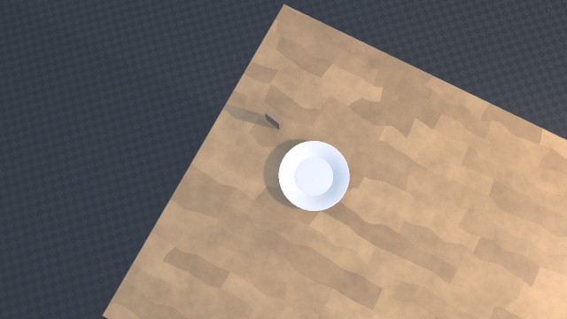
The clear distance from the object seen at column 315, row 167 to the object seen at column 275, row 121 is 5.7 cm.
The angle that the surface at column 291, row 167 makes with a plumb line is 66 degrees.
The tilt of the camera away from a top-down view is 10 degrees.
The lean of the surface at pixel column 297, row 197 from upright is 66 degrees.
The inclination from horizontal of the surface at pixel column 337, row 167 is 24 degrees.
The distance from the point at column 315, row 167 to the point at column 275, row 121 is 14.1 cm.
